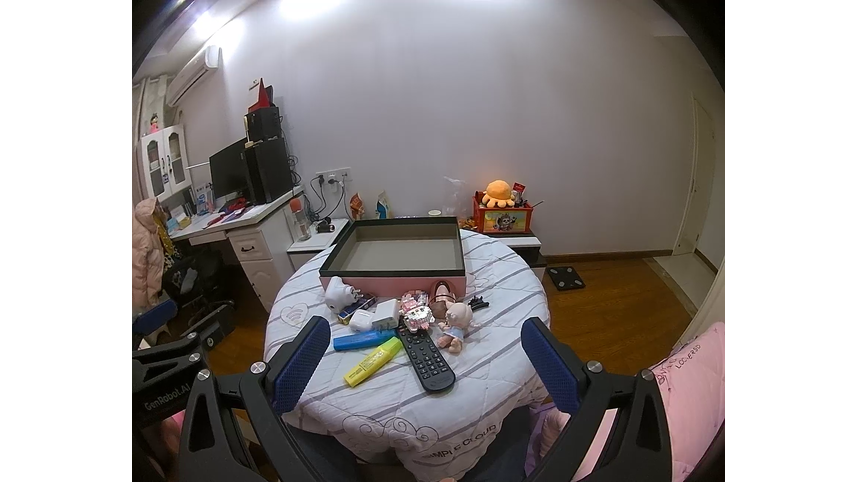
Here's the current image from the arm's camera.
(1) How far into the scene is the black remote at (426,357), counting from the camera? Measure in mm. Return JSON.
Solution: {"result_mm": 293}
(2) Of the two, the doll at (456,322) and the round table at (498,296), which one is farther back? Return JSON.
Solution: {"result": "round table"}
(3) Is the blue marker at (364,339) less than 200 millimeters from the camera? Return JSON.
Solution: {"result": false}
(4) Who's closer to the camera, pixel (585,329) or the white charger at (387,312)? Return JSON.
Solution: {"result": "white charger at (387,312)"}
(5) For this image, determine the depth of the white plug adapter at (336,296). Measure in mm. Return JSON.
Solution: {"result_mm": 377}
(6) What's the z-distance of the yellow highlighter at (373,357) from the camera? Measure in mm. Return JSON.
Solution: {"result_mm": 298}
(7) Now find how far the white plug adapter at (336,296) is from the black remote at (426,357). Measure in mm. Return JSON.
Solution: {"result_mm": 191}
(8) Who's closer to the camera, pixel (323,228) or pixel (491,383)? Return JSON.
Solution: {"result": "pixel (491,383)"}
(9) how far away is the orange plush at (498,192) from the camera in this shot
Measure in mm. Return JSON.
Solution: {"result_mm": 1190}
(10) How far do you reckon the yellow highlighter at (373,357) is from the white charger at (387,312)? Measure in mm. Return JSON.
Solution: {"result_mm": 80}
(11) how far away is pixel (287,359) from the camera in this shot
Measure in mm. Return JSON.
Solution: {"result_mm": 70}
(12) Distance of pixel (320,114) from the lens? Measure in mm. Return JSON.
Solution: {"result_mm": 1126}
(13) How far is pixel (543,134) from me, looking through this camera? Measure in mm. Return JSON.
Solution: {"result_mm": 1146}
